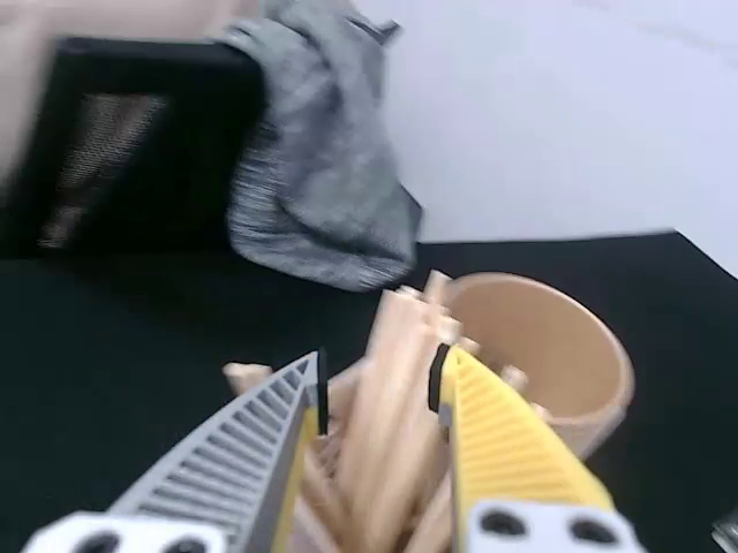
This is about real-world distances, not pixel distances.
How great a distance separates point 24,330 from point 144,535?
14.54 inches

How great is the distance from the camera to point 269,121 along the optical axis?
446mm

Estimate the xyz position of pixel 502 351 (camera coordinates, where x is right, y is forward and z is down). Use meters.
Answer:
(0.071, 0.255, 0.040)

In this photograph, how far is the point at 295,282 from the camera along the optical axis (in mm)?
468

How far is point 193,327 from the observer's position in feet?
1.331

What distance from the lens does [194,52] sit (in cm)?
39.6

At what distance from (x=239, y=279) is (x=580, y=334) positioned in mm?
303

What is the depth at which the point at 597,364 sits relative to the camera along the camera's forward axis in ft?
0.735

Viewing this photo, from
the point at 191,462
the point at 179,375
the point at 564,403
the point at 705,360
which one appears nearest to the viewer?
the point at 191,462

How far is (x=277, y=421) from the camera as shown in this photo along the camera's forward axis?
103 millimetres

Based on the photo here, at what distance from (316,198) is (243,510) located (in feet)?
1.330

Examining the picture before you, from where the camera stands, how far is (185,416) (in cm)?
34.7

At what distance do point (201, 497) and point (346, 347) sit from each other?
1.118 ft

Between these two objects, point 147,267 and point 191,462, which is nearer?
point 191,462

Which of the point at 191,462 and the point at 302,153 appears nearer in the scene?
the point at 191,462

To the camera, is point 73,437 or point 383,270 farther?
point 383,270

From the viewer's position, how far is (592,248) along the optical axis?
24.56 inches

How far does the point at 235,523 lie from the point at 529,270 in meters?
0.528

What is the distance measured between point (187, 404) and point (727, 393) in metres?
0.469

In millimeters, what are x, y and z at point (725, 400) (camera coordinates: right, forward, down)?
(332, 470, 118)

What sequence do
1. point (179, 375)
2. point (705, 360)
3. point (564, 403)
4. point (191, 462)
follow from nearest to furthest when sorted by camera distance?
point (191, 462) < point (564, 403) < point (179, 375) < point (705, 360)

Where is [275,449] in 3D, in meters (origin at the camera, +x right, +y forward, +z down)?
(-0.015, 0.095, 0.033)

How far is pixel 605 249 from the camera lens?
24.72 inches
